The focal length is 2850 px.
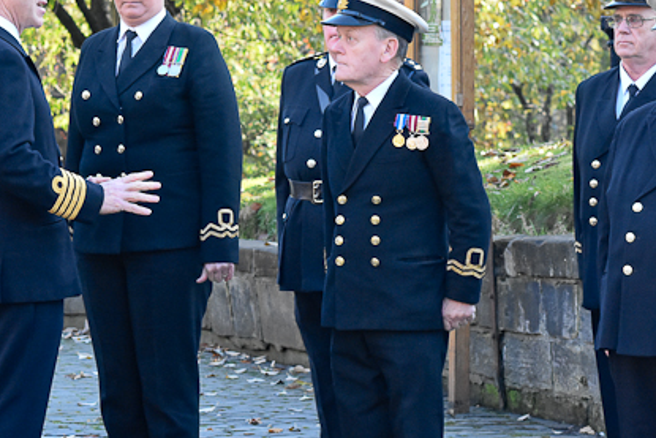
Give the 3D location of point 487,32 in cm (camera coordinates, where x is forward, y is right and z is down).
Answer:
(2955, 165, -193)

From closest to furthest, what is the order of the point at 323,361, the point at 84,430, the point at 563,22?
the point at 323,361
the point at 84,430
the point at 563,22

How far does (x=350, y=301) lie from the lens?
9127mm

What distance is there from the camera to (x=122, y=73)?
9.94 m

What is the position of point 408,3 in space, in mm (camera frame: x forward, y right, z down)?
(16527, 466, -1243)

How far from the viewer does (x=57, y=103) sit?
3295 cm

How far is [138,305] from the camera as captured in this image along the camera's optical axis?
9846 millimetres

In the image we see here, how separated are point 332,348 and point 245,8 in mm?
21757

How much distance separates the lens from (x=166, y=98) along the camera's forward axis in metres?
9.83

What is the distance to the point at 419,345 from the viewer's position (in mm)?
9070

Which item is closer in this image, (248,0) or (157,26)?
(157,26)

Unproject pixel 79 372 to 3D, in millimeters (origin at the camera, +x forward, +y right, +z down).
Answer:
(20819, -1818, 1123)

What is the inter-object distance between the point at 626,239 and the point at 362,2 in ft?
3.72

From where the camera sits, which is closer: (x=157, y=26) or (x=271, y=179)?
(x=157, y=26)

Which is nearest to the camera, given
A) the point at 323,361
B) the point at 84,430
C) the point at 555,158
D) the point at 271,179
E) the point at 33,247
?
the point at 33,247

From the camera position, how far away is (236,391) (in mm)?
18855

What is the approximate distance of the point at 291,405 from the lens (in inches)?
696

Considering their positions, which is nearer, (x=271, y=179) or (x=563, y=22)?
(x=271, y=179)

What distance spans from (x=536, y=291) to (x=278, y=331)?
5.15m

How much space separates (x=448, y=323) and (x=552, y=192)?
28.3 ft

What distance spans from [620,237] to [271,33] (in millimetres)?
24609

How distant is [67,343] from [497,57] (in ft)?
29.0

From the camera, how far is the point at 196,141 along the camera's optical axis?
9969 mm
